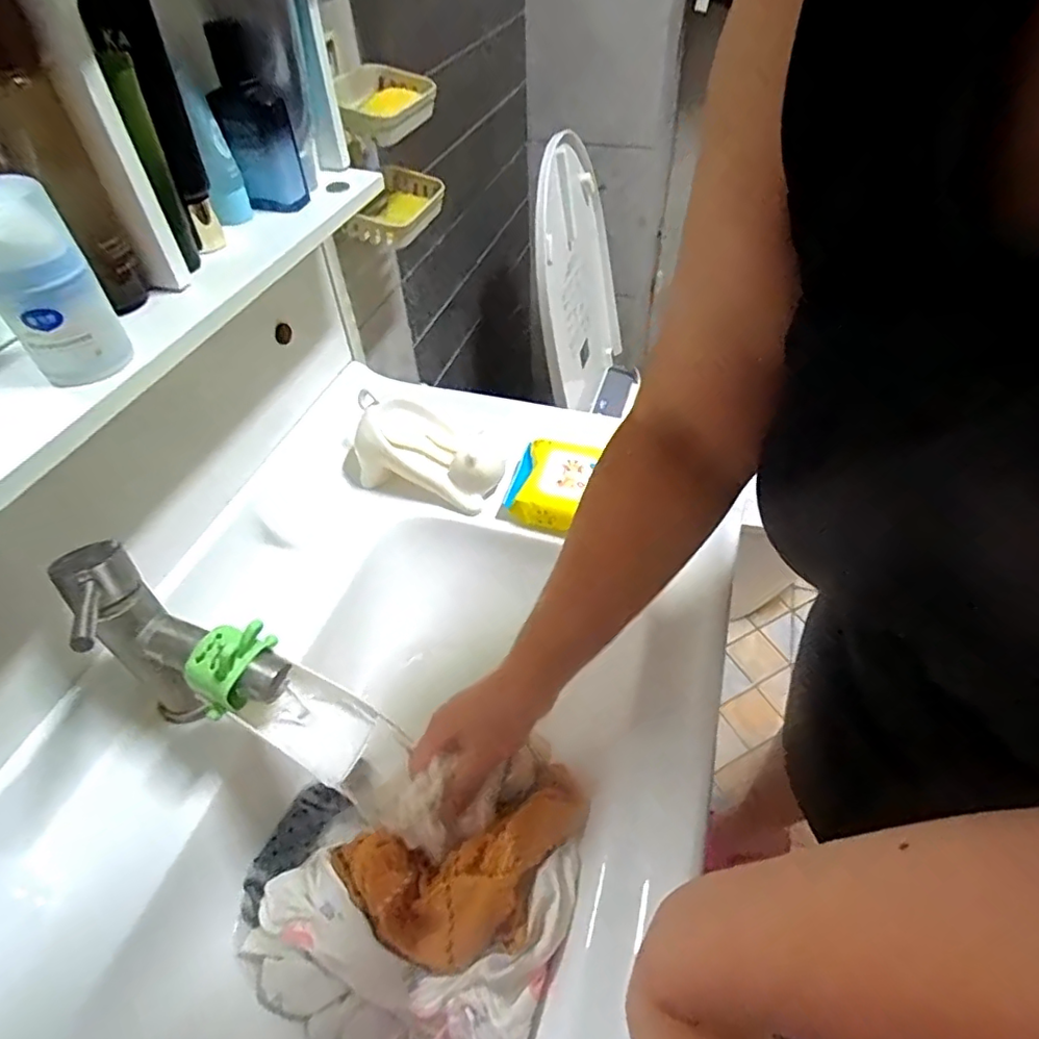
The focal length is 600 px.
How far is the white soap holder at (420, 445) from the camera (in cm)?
63.0
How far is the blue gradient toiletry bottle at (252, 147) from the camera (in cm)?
47.1
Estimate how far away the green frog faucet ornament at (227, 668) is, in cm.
39.4
